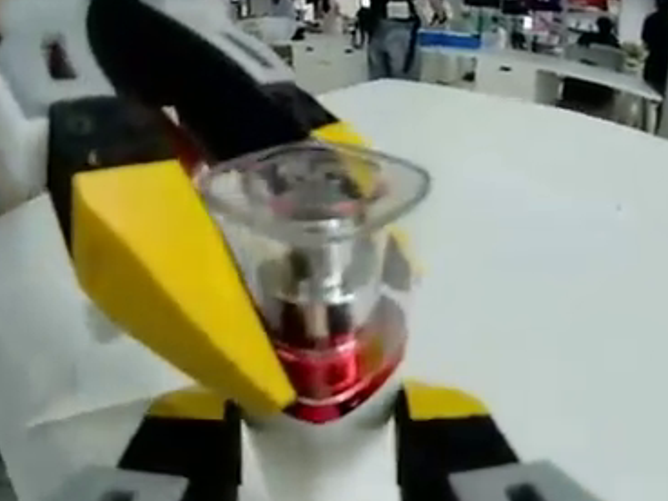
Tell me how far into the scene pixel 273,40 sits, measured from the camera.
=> 305.2 cm
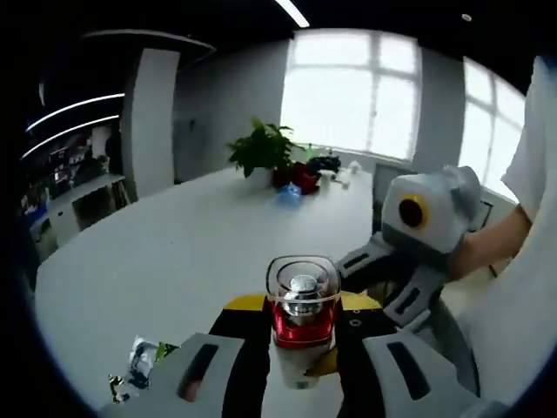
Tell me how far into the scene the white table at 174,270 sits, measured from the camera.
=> 38.7 cm
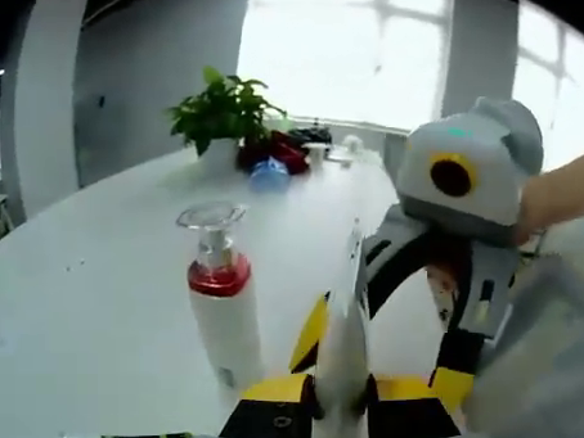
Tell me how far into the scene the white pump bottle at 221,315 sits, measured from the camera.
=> 16.1 cm
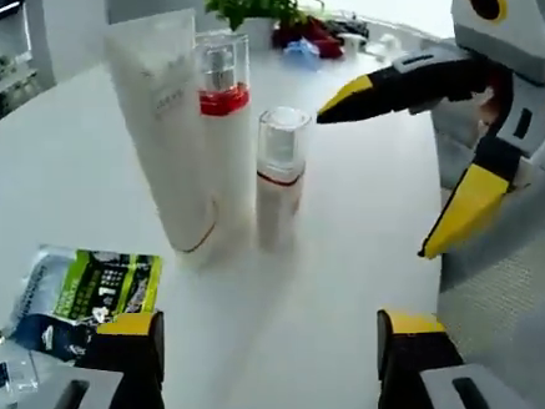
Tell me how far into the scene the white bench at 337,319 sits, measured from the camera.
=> 18.6 cm
